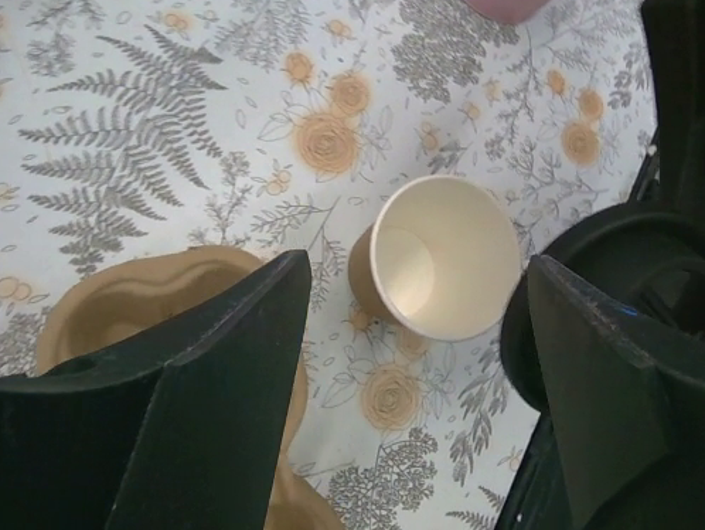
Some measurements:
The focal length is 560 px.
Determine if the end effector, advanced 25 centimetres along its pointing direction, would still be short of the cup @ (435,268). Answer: no
